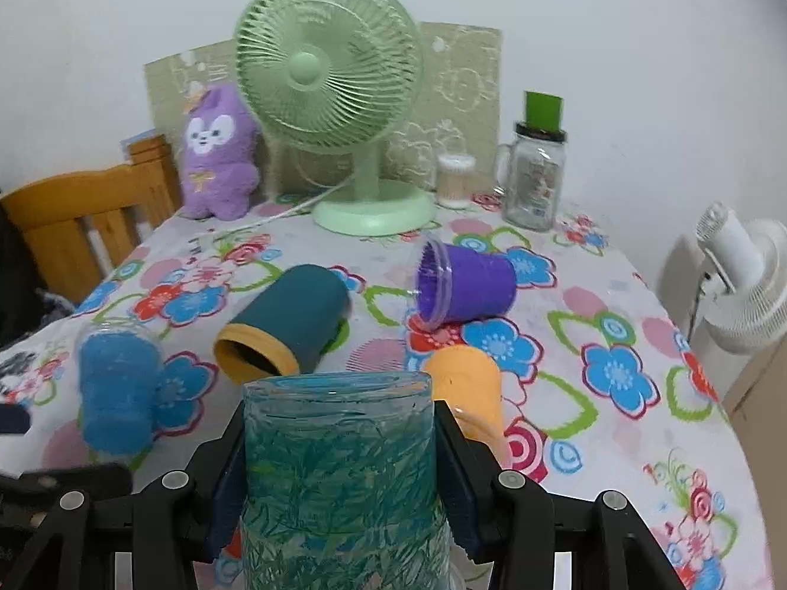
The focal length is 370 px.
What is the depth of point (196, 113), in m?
0.481
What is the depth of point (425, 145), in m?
0.527
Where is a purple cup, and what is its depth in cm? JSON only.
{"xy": [462, 284], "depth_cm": 26.6}
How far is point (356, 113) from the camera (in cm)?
32.5
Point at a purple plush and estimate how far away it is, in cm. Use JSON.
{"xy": [219, 172], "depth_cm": 49.2}
